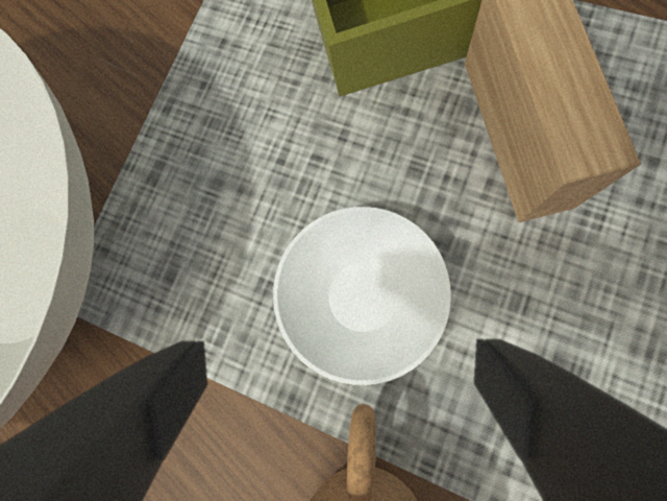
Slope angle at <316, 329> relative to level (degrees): 46°
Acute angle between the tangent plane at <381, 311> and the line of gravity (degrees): 90°
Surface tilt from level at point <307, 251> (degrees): 50°
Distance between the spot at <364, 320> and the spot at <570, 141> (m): 0.129 meters
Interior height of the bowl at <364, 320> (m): 0.025 meters
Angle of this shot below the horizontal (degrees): 77°
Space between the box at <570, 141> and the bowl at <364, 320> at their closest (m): 0.050 meters
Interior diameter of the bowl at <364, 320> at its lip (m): 0.083 meters
